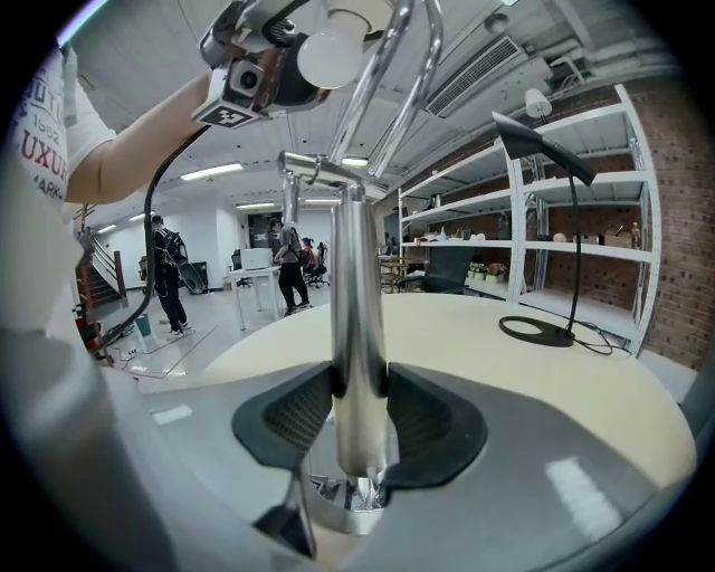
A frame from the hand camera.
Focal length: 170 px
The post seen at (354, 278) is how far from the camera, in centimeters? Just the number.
8.4
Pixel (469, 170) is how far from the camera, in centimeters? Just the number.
142.2
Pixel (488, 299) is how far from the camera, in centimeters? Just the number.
59.6
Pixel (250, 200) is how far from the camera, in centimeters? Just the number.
431.2
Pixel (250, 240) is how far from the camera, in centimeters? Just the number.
475.0
